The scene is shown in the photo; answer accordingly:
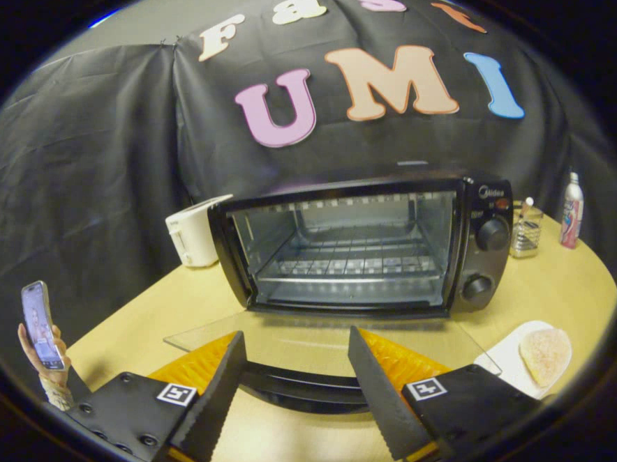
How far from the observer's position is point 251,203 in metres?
0.250

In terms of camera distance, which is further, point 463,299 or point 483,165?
point 483,165

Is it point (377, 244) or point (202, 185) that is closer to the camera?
point (377, 244)

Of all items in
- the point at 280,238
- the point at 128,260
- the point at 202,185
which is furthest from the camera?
the point at 202,185

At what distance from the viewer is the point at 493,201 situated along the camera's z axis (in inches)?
6.50

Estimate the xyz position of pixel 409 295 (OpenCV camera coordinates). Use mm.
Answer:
(136, 96, 274)

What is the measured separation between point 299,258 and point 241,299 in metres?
0.145

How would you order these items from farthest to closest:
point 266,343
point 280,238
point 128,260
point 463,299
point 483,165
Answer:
point 128,260, point 483,165, point 280,238, point 266,343, point 463,299

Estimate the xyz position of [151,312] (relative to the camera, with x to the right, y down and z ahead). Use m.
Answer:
(-0.347, 0.202, 0.388)

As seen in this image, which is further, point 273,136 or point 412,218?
point 273,136

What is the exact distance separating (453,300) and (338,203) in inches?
7.48

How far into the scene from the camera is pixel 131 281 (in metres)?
0.639

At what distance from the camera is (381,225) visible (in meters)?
0.444

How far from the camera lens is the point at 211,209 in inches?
10.42

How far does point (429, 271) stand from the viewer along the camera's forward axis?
0.277 m

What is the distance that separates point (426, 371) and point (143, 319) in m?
0.521

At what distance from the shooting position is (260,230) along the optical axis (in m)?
0.330

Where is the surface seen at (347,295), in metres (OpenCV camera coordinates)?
(0.055, 0.101, 0.303)

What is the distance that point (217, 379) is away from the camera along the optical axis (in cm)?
7.4

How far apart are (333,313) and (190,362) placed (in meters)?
0.219

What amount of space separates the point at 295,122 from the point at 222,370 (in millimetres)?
776

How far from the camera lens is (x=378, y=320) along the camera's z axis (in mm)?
280

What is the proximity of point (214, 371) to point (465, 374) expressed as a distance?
112 mm
